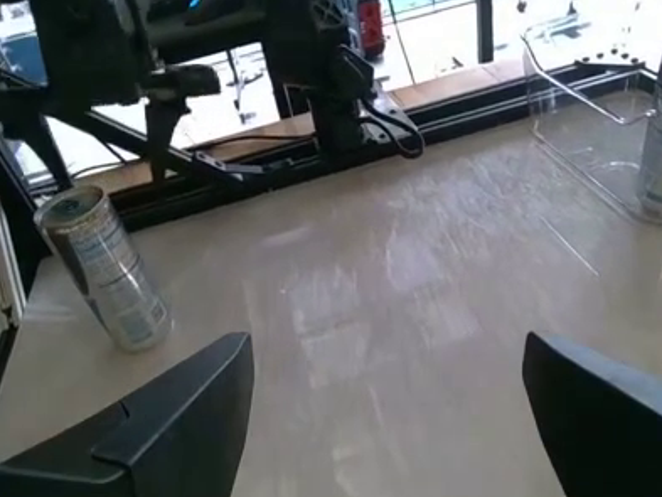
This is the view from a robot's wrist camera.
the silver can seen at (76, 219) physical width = 5 cm
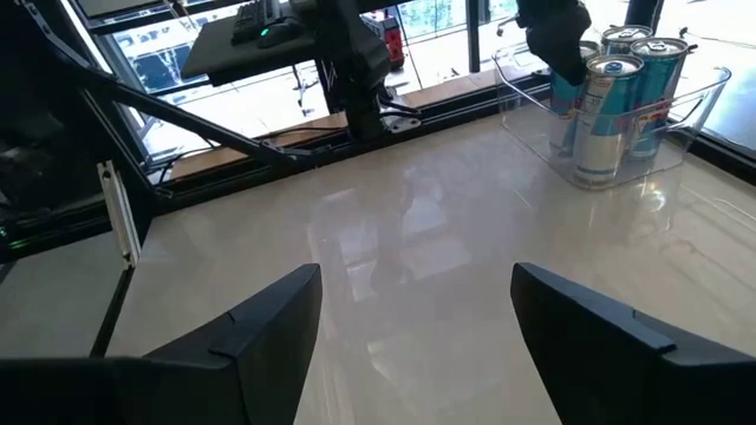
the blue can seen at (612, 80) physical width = 5 cm
